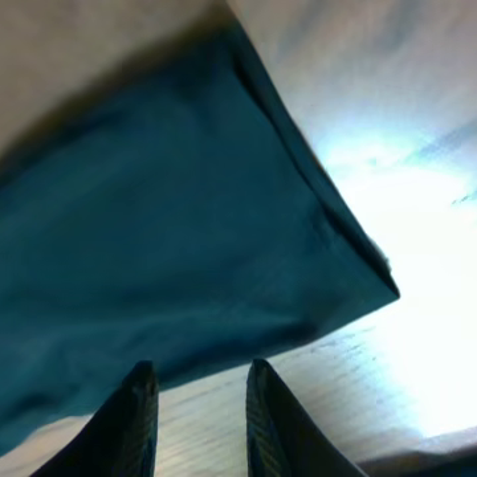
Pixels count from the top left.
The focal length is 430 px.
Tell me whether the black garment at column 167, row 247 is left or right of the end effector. left
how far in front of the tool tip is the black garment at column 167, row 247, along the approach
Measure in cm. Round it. 9
